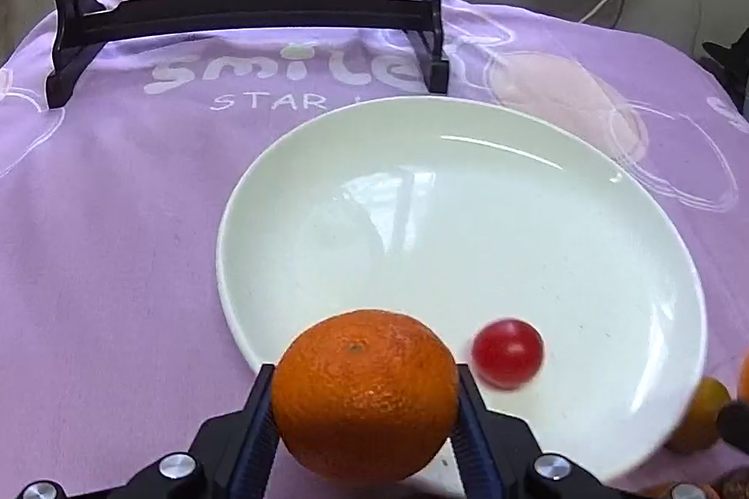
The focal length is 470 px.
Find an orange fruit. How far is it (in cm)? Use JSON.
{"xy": [367, 385], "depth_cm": 9.7}
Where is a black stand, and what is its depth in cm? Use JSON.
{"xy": [86, 25], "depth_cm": 35.3}
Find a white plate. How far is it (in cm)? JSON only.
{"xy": [461, 216], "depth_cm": 26.9}
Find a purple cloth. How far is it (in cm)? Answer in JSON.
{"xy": [27, 319], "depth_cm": 19.8}
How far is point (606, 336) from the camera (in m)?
0.221
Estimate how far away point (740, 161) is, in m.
0.361
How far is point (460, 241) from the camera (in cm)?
25.7
